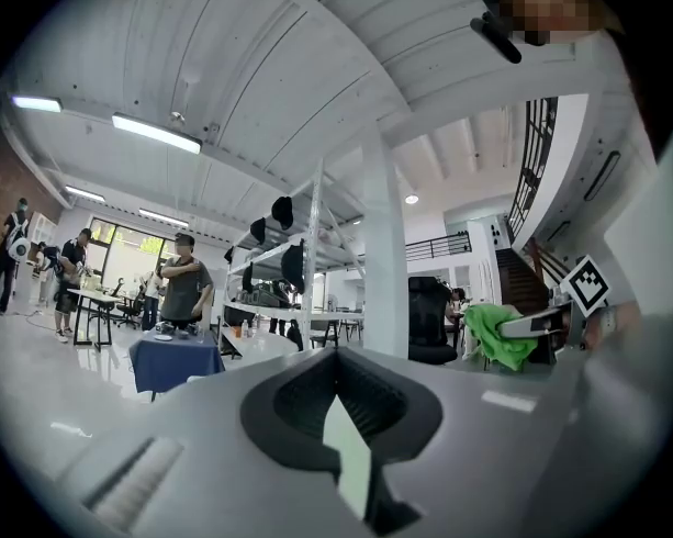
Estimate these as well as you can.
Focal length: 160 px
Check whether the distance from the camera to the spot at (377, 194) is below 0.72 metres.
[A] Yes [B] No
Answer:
[B] No
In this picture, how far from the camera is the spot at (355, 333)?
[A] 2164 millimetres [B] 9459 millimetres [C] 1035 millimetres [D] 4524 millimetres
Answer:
[D] 4524 millimetres
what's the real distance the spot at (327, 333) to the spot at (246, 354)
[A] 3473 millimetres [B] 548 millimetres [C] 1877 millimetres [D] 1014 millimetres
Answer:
[D] 1014 millimetres
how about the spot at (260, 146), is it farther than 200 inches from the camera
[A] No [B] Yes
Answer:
[A] No
